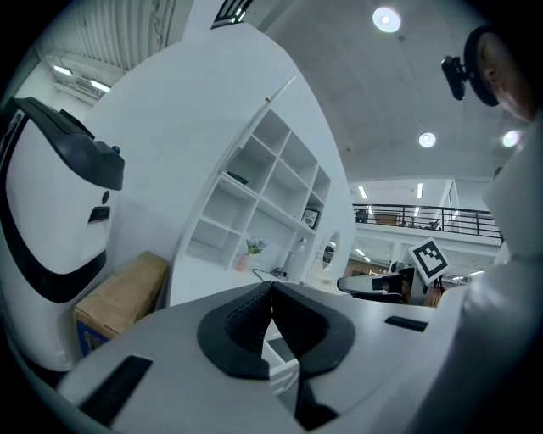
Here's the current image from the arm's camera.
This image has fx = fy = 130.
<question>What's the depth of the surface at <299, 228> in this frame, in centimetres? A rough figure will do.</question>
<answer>I'd say 116 cm.</answer>
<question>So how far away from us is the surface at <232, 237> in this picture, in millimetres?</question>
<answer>It's about 800 mm away.</answer>
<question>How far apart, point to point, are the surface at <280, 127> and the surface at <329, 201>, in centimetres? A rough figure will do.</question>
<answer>roughly 121 cm</answer>
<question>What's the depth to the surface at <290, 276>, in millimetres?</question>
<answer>Roughly 1117 mm.</answer>
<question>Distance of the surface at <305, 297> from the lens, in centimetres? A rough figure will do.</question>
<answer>8 cm or so.</answer>
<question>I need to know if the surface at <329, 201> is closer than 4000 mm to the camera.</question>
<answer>Yes.</answer>
